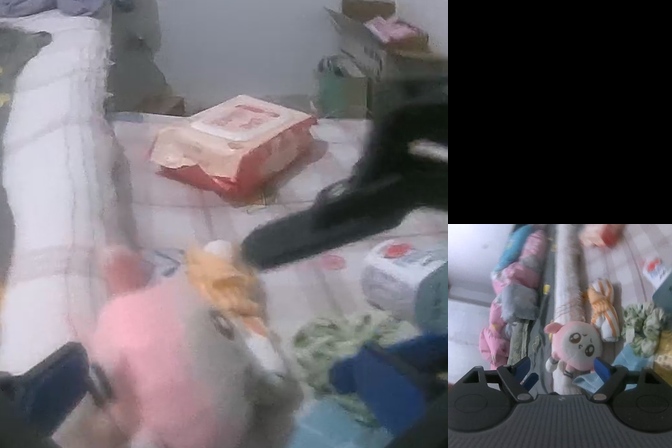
Can you tell if the red wipes pack at pixel (237, 144) is more than 100 cm away from the camera? Write 1 for yes and 0 for no.
0
Do you think the tissue pack at pixel (433, 274) or the spot at pixel (364, 287) is closer to the camera?
tissue pack at pixel (433, 274)
How far is the long white bolster at pixel (61, 189) from me, looking through this camera, in centimeters? Number only.
37.0
the spot at pixel (410, 96) further than 23 cm from cam
Write 1 for yes and 0 for no.
0
Given the spot at pixel (118, 173) and the spot at pixel (26, 191), return the one closer to the camera.
spot at pixel (26, 191)
Camera distance of the spot at pixel (177, 55), in centimeters? Number only.
195.3
Judging from the image, how far is the spot at pixel (118, 173) from the red wipes pack at pixel (237, 144), in centimeters? Number only.
13.3
Is the camera closer to the spot at pixel (348, 261) than to the spot at pixel (151, 16)? Write 1 for yes and 0 for no.
1
